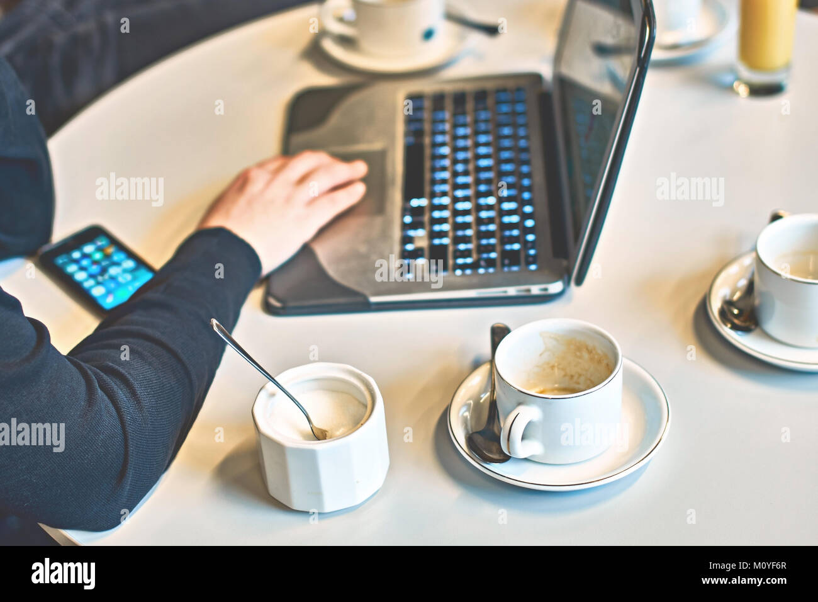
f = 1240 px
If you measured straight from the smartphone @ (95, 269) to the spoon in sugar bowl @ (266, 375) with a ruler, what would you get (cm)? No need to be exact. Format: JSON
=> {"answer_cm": 28}
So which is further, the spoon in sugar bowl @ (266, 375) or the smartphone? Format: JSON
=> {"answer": "smartphone"}
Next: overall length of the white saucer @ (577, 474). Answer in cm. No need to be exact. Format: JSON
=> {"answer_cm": 15}
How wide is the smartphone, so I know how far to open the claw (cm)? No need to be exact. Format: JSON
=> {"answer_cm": 7}
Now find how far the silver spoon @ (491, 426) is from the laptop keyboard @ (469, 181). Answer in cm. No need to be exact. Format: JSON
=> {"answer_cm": 31}
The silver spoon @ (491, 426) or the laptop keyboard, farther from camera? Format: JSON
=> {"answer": "laptop keyboard"}
